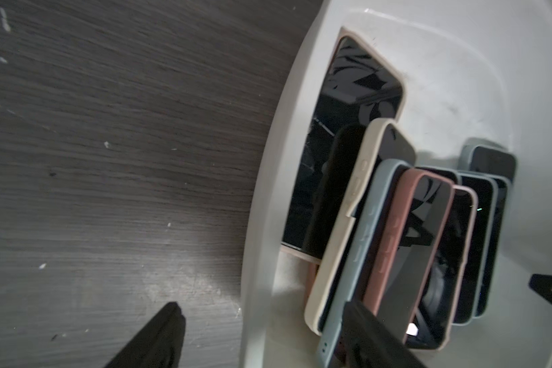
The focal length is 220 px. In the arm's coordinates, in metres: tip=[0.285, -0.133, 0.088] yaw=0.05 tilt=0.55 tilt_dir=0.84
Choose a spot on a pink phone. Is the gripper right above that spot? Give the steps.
Pink phone: pixel (424, 194)
Spot straight below the gripper: (218, 253)
Offset right in the picture ≈ 0.137 m
Offset up in the picture ≈ 0.039 m
Picture right, in the arm's axes = (cos(yaw), sin(yaw)) = (cos(0.05), sin(0.05)) = (0.999, 0.050)
Picture up, in the arm's axes = (-sin(yaw), cos(yaw)) = (-0.050, 0.999)
Move = offset right × picture right + offset up × picture up = 0.137 × (0.999, 0.050) + 0.039 × (-0.050, 0.999) = (0.135, 0.046) m
Goal = tip + move = (0.285, -0.133) + (0.135, 0.046) = (0.420, -0.087) m
Distance to move = √(0.135² + 0.046²) = 0.143 m
Lined up (within 0.02 m)? 0.143 ≥ 0.02, so no
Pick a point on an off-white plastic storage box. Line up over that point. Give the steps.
Off-white plastic storage box: pixel (499, 88)
Spot straight below the gripper: (218, 253)
Offset right in the picture ≈ 0.273 m
Offset up in the picture ≈ 0.129 m
Picture right, in the arm's axes = (cos(yaw), sin(yaw)) = (cos(0.05), sin(0.05)) = (0.999, 0.050)
Picture up, in the arm's axes = (-sin(yaw), cos(yaw)) = (-0.050, 0.999)
Move = offset right × picture right + offset up × picture up = 0.273 × (0.999, 0.050) + 0.129 × (-0.050, 0.999) = (0.266, 0.143) m
Goal = tip + move = (0.285, -0.133) + (0.266, 0.143) = (0.551, 0.010) m
Distance to move = √(0.266² + 0.143²) = 0.302 m
Lined up already (within 0.02 m)? 0.302 ≥ 0.02, so no
